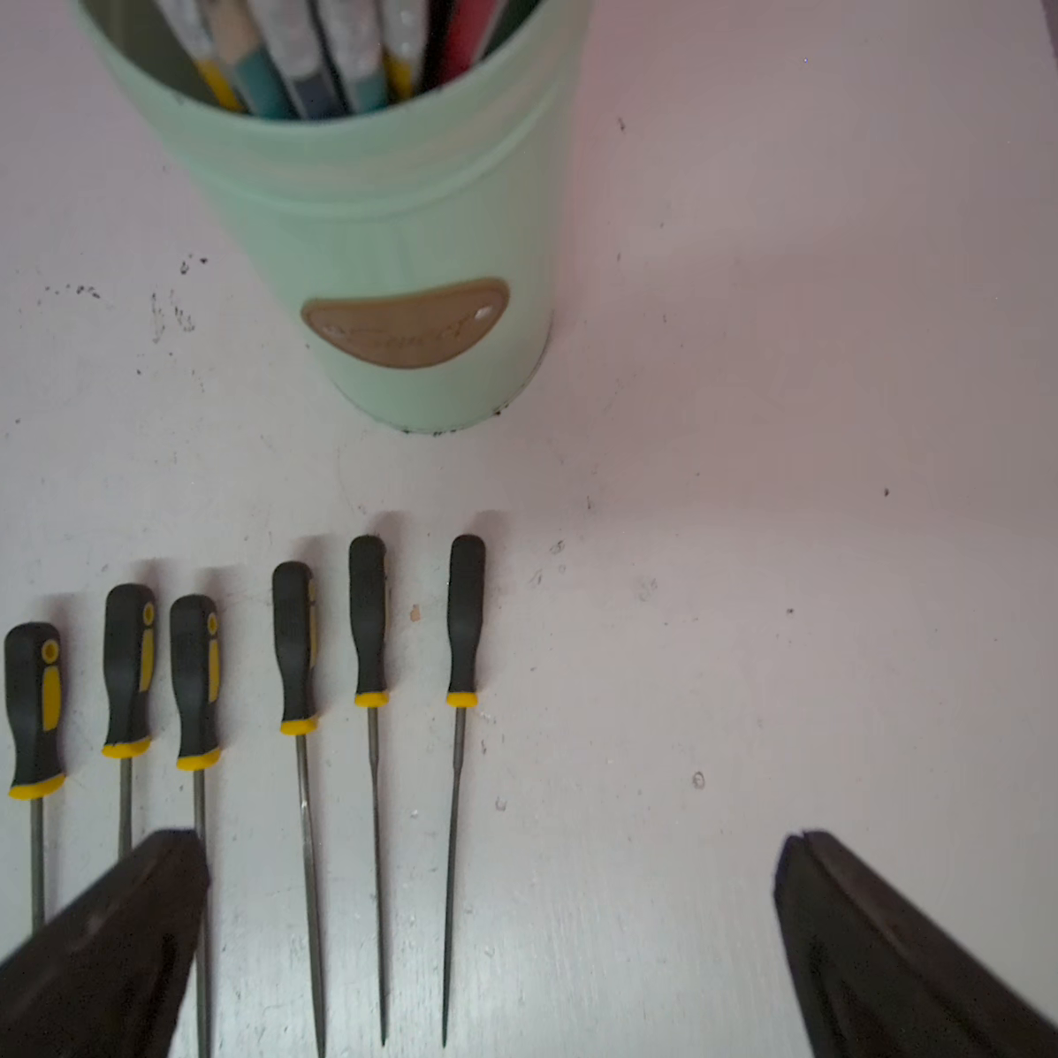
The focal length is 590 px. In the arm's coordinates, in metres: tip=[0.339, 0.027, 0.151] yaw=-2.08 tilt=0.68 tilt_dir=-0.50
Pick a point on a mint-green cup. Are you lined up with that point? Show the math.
Mint-green cup: at (391, 215)
Spot straight below the gripper: (506, 749)
Error right in the picture ≈ -0.025 m
Error up in the picture ≈ 0.115 m
Picture right, in the arm's axes = (cos(yaw), sin(yaw)) = (cos(-2.08), sin(-2.08)) = (-0.487, -0.873)
Picture up, in the arm's axes = (-sin(yaw), cos(yaw)) = (0.873, -0.487)
Move = error right × picture right + error up × picture up = -0.025 × (-0.487, -0.873) + 0.115 × (0.873, -0.487) = (0.113, -0.034) m
Goal = tip + move = (0.339, 0.027) + (0.113, -0.034) = (0.452, -0.007) m
Length of the move = √(0.113² + (-0.034)²) = 0.118 m
Lined up (within 0.02 m)? 0.118 ≥ 0.02, so no
